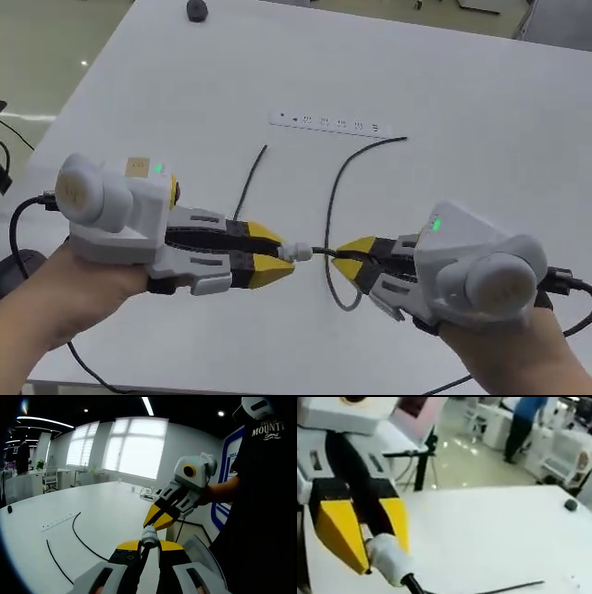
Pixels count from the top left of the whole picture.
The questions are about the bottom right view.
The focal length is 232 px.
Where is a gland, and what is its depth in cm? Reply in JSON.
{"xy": [382, 556], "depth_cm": 12.4}
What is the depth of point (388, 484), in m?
0.175
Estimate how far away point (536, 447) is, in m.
2.675
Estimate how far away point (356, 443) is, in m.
0.186
